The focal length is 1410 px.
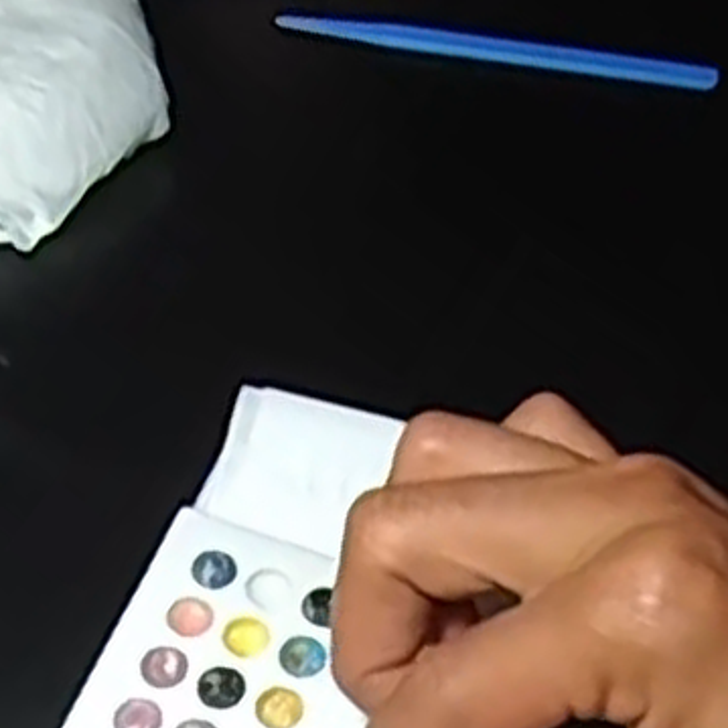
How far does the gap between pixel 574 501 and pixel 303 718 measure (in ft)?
0.283

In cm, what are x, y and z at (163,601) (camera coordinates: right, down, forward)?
(-4.6, 5.4, 31.9)

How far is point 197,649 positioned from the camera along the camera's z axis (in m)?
0.312

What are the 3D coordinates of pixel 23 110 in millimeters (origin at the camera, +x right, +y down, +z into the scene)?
(-95, -70, 397)

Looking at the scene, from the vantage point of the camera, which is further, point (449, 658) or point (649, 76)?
point (649, 76)

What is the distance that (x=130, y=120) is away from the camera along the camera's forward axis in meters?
0.417

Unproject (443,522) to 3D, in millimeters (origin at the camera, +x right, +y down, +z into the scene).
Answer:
(15, 29, 260)

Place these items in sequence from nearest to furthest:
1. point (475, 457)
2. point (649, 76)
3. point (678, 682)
1. point (678, 682)
2. point (475, 457)
3. point (649, 76)

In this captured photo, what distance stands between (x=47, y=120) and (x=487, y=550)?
20.7 cm

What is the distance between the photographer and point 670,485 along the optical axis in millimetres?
254

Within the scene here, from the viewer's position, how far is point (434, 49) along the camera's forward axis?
0.467m

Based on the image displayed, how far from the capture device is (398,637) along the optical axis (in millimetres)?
266

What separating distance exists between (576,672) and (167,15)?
0.314 metres

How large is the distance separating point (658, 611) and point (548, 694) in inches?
0.99

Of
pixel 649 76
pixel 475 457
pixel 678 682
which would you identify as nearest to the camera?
pixel 678 682

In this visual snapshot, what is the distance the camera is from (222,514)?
339 millimetres

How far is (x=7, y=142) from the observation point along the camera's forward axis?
396mm

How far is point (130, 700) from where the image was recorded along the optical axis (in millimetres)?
302

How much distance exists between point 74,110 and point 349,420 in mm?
126

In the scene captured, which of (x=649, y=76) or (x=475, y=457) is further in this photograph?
(x=649, y=76)

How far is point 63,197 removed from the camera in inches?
15.79
